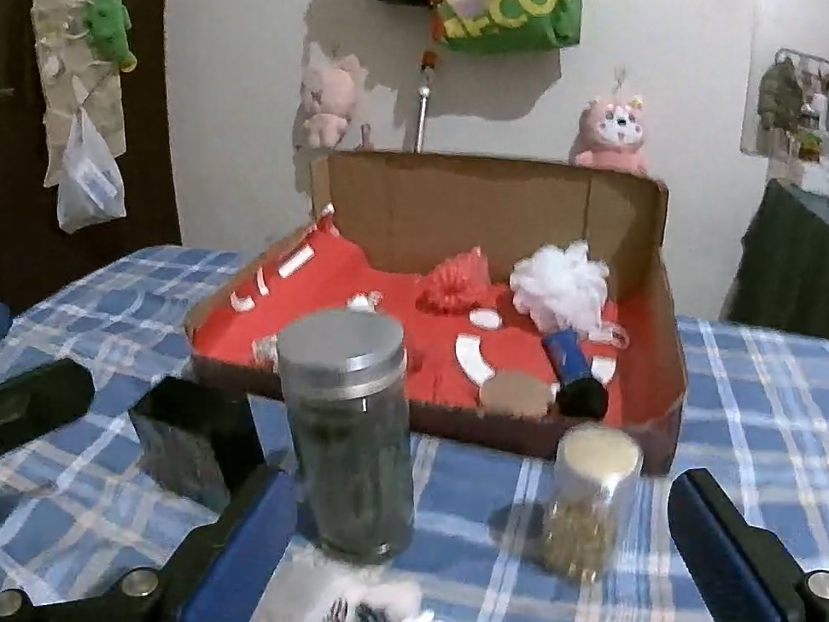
width check, the dark jar vs 1.4 in: is it wider
Answer yes or no.

yes

Tell me the distance from the viewpoint to the dark jar.

Maybe 8.0 in.

